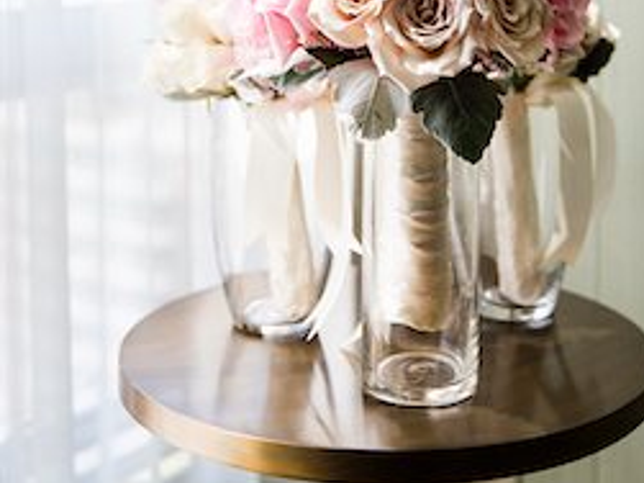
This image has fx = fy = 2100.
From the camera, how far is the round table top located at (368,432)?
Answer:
1.62 m.
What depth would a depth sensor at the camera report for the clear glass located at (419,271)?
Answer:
1.68 m.
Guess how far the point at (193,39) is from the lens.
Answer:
1.80 m.
